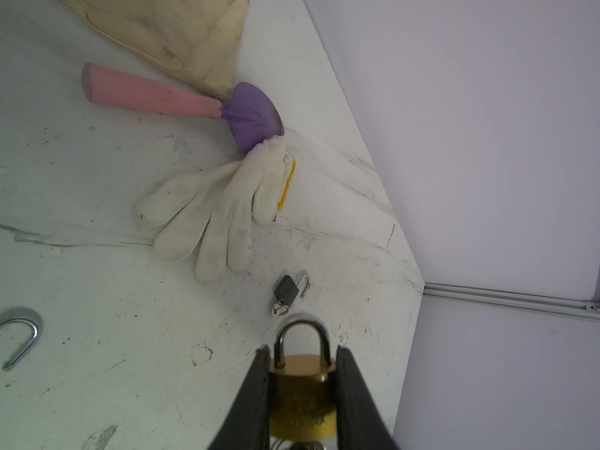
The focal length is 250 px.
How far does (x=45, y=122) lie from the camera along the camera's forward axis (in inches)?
7.13

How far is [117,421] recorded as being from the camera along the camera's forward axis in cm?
20.8

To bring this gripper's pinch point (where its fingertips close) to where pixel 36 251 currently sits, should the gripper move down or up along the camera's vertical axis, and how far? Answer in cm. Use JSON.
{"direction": "up", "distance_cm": 3.2}

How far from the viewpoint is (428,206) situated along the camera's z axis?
0.585 m

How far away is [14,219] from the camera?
6.69 inches

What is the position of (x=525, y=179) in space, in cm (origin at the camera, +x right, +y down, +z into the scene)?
(40.6, -7.6, 44.6)

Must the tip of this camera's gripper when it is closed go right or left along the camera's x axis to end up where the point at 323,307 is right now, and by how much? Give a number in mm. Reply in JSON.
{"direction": "right", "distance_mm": 36}

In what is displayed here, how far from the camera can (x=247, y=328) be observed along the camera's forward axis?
300mm

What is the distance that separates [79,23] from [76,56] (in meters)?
0.025

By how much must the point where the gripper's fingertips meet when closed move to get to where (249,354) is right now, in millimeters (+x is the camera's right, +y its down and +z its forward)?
(-61, 93, 207)

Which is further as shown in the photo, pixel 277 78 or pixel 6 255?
pixel 277 78

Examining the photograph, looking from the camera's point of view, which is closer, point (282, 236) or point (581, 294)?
point (282, 236)

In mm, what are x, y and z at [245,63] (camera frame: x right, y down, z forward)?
(-66, -183, 306)

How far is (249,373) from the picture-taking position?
0.080 m

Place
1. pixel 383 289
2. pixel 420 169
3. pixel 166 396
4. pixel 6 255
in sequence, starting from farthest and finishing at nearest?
pixel 383 289 > pixel 420 169 > pixel 166 396 > pixel 6 255

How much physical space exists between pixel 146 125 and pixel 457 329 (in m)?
0.818

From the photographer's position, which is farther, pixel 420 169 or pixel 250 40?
pixel 420 169

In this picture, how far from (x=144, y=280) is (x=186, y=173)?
98mm

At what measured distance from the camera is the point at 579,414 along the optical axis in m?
0.493

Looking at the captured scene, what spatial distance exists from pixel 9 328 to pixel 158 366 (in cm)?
10.4

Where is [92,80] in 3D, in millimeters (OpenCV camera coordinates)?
(-148, -96, 181)

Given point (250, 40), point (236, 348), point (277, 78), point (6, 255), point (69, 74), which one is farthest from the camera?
point (277, 78)

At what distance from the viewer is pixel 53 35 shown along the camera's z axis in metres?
0.185

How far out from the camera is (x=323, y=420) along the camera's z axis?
0.212 feet

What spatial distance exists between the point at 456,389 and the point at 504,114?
0.587m

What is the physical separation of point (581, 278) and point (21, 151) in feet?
2.929

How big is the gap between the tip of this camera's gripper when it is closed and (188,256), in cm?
19.4
